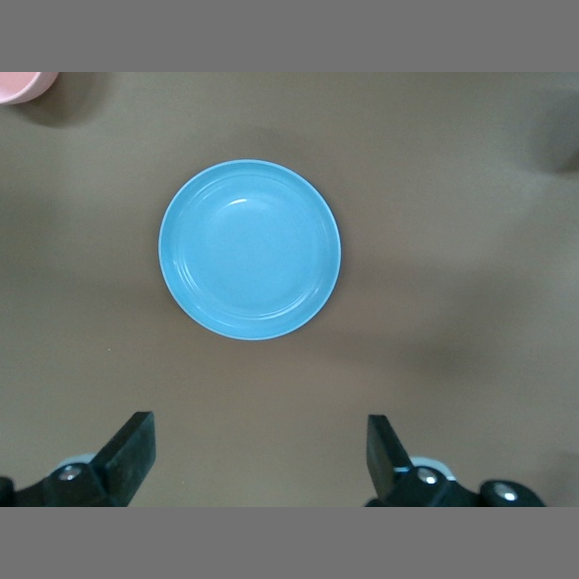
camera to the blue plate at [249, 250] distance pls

About 415 millimeters.

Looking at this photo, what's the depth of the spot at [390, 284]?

About 424 millimeters.

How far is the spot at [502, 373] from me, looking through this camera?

About 450 millimeters.

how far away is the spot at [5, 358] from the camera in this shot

About 469 millimeters.

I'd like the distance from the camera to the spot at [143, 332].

About 452 millimeters.

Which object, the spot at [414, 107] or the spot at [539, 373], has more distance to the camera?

The spot at [539, 373].

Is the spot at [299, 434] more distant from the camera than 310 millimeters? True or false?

True.

